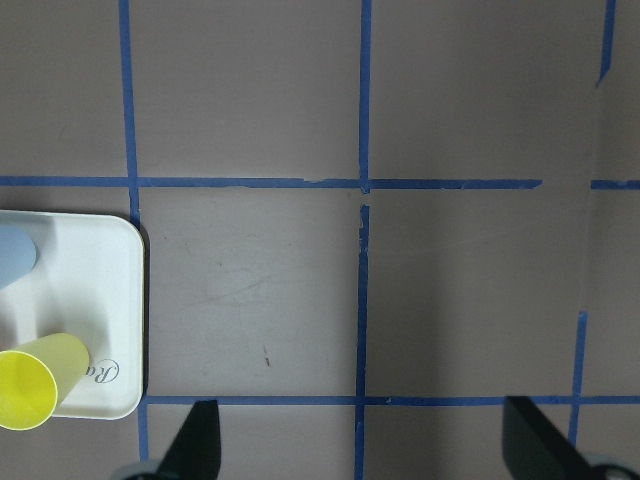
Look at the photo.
Straight-line range from the fingertips to the IKEA cup near [34, 387]: 44.5 cm.
